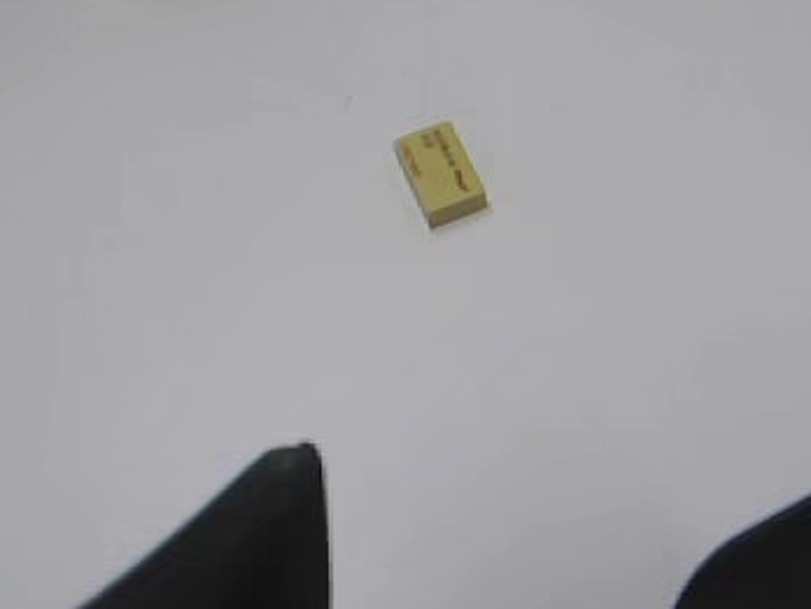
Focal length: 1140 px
[request] Tell me how much farther the gripper must advance to line up with the yellow eraser @ (434, 157).
[reply] 266 mm.
[request] How far to the side of the end effector does the yellow eraser @ (434, 157) lie?
[reply] About 43 mm left, I think.
